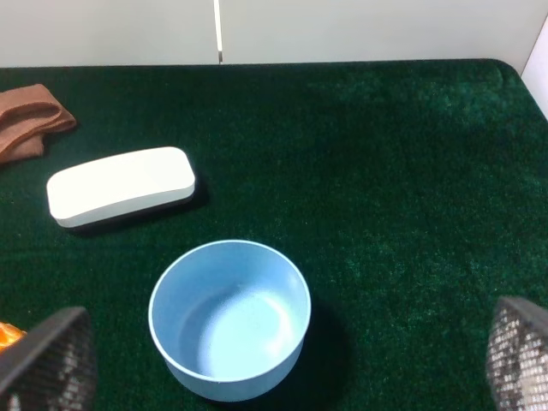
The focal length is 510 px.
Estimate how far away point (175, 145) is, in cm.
57.0
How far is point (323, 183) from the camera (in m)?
0.529
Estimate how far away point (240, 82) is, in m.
0.650
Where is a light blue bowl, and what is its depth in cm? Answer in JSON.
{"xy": [229, 307], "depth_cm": 42.7}
